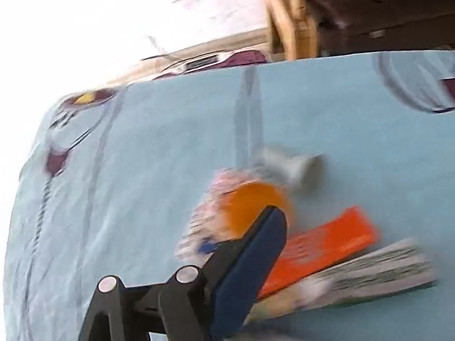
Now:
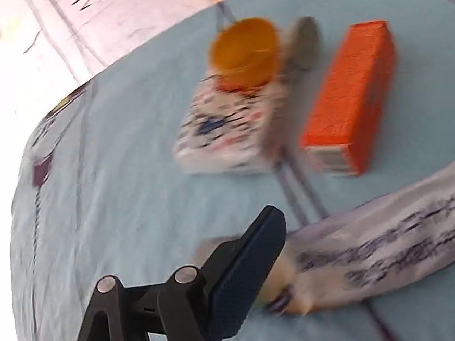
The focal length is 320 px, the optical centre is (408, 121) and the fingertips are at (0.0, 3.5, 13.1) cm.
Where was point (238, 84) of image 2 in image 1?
[237, 212]
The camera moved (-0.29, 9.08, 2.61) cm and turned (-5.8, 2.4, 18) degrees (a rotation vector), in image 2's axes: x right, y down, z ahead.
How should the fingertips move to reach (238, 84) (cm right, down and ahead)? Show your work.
In image 1: (237, 212)
Lens distortion: too large to triangulate
Depth by eye ≈ 16.1 cm
Right of the camera ≈ -9.6 cm
Down from the camera ≈ -2.1 cm
From the fingertips = (right, down, depth) - fingertips = (-9.6, -2.1, 16.1) - (0.0, 3.5, 13.1) = (-9.6, -5.6, 3.0) cm
Between the fingers? no
